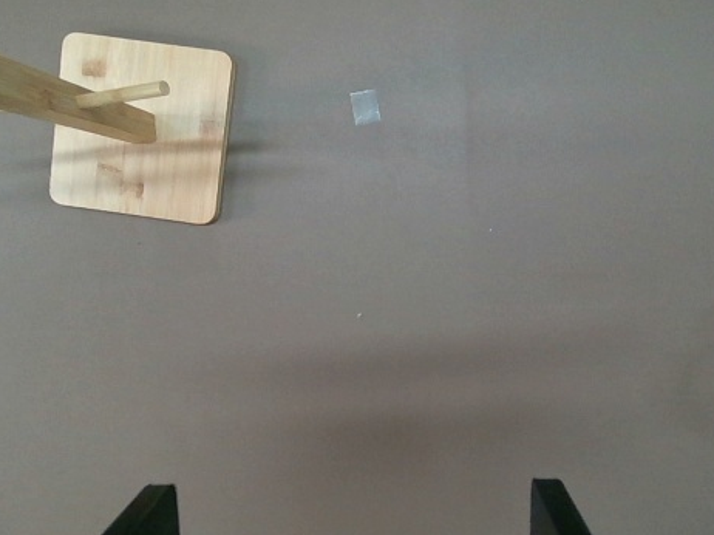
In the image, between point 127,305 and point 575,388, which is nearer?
point 575,388

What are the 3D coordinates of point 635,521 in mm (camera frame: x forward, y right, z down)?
(557, 270, 246)

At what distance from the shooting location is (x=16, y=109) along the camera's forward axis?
0.400m

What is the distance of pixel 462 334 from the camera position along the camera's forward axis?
56.2 centimetres

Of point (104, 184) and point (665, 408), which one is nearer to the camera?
point (665, 408)

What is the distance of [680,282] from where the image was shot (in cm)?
53.6

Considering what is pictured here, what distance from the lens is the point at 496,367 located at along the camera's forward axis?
1.841ft

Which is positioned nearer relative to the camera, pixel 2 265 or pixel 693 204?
pixel 693 204

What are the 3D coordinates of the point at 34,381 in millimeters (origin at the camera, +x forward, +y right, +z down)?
(614, -320, 113)

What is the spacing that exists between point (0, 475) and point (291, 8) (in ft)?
1.789

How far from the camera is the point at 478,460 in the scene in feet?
1.869

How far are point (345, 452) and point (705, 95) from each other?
1.554ft

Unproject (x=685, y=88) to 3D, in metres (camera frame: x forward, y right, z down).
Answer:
(0.523, 0.298, -0.162)

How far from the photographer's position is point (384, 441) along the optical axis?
1.898ft

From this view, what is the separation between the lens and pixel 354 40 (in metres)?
0.553

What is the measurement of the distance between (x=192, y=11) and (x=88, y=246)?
24.5cm

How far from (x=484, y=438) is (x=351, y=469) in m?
0.133

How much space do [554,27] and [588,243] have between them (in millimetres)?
200

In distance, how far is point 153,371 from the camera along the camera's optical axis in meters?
0.599

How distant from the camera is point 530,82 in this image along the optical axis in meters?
0.538

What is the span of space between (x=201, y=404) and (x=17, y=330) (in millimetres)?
198
